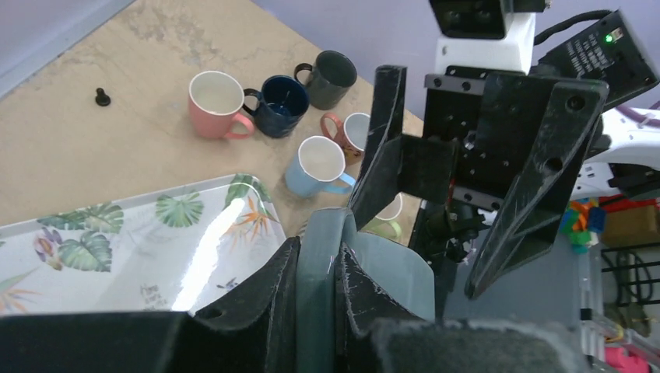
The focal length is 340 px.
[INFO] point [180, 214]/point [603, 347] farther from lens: point [603, 347]
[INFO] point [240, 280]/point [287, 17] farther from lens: point [287, 17]
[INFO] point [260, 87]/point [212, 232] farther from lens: point [260, 87]
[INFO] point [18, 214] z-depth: 44.3 centimetres
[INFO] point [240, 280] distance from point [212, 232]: 8.9 centimetres
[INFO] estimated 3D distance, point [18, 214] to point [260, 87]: 43.3 centimetres
